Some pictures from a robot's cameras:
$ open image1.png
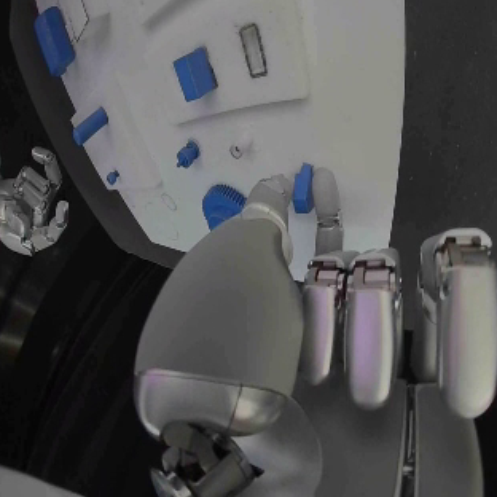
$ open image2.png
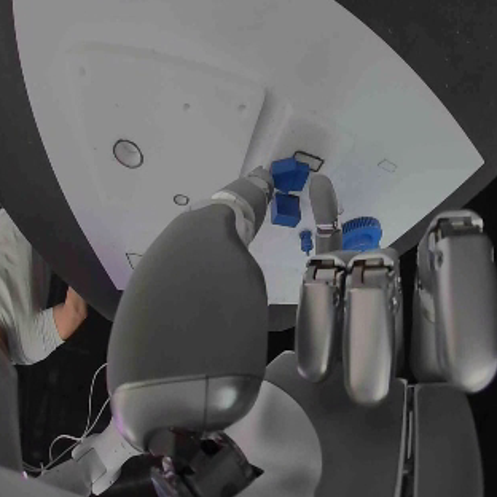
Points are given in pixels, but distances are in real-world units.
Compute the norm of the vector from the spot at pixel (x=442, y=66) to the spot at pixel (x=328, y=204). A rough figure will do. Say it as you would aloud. one hundred thirteen millimetres
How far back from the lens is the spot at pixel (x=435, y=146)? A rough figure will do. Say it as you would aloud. one hundred twenty-five millimetres
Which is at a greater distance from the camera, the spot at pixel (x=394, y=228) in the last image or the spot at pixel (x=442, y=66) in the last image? the spot at pixel (x=394, y=228) in the last image
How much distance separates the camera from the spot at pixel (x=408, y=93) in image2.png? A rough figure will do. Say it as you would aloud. ninety-nine millimetres
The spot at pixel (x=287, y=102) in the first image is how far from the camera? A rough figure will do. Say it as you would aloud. one hundred fourteen millimetres
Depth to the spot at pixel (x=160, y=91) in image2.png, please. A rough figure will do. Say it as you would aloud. one hundred three millimetres
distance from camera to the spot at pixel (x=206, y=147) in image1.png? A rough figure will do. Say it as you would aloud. one hundred sixty-six millimetres
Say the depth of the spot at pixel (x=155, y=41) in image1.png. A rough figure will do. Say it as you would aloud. one hundred twenty-three millimetres
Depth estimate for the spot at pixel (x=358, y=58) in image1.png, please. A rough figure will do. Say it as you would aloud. eighty-one millimetres
